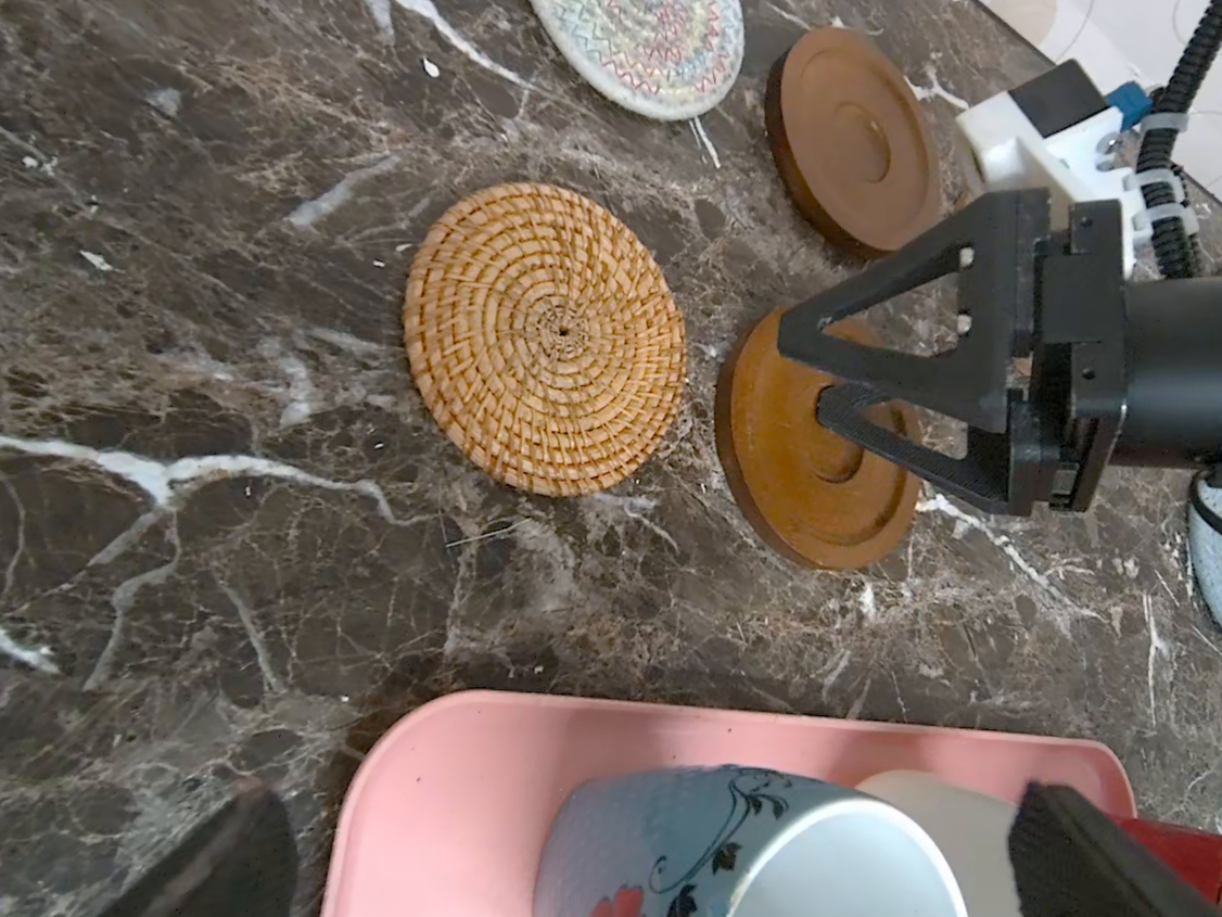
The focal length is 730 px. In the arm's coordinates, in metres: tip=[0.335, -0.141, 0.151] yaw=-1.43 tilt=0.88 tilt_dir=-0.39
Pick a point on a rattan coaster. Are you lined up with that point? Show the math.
Rattan coaster: pixel (544, 339)
Going straight down, the gripper lands at: (398, 732)
Gap right in the image ~ 0.042 m
Gap up in the image ~ 0.117 m
Image right, in the arm's axes = (cos(yaw), sin(yaw)) = (cos(-1.43), sin(-1.43)) = (0.140, -0.990)
Image up, in the arm's axes = (-sin(yaw), cos(yaw)) = (0.990, 0.140)
Move = gap right * image right + gap up * image up = 0.042 * (0.140, -0.990) + 0.117 * (0.990, 0.140) = (0.122, -0.025) m
New position = tip + move = (0.335, -0.141) + (0.122, -0.025) = (0.457, -0.166) m
Length of the move = sqrt(0.122**2 + (-0.025)**2) = 0.125 m
Lined up (within 0.02 m)? 0.125 >= 0.02, so no
